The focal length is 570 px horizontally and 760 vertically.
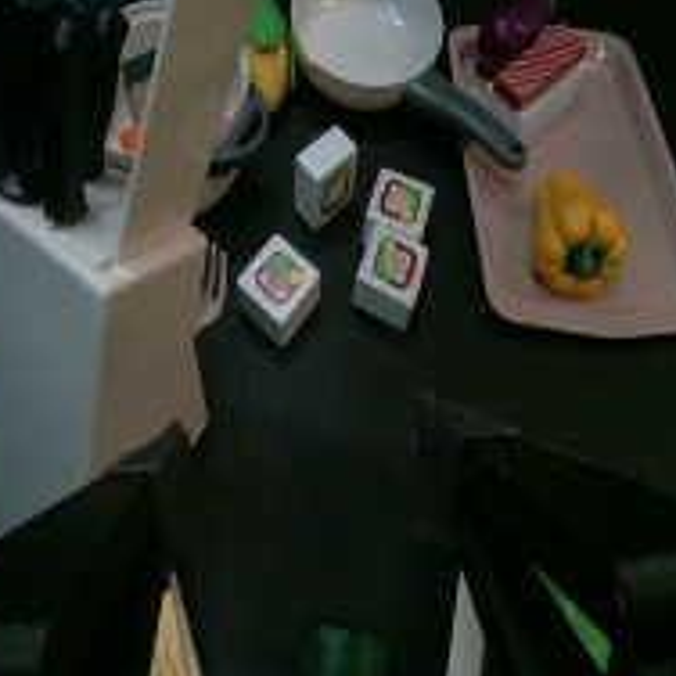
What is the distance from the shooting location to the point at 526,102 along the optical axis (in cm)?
42.0

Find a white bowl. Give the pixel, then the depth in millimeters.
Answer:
[364,23], 461 millimeters

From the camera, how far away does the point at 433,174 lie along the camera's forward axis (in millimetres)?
406

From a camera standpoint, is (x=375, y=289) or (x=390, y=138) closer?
(x=375, y=289)

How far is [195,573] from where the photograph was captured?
0.907 ft

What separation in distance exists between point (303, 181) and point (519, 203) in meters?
0.15

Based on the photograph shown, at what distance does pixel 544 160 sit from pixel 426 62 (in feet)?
0.34

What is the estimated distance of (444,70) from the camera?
0.46 metres

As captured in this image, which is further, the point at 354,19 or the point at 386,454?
the point at 354,19

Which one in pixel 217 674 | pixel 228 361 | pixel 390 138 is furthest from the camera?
pixel 390 138

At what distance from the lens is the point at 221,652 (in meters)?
0.26

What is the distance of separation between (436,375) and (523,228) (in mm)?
112

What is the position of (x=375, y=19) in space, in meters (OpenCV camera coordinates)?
(0.030, -0.194, 0.462)

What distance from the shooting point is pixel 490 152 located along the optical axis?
1.293 feet

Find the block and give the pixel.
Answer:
[59, 361]

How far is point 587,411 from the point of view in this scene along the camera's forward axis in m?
0.34

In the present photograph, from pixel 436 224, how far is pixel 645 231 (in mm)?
146

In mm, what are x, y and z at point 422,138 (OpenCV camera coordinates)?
(61, -110, 420)

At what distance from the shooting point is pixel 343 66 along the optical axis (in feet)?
1.44
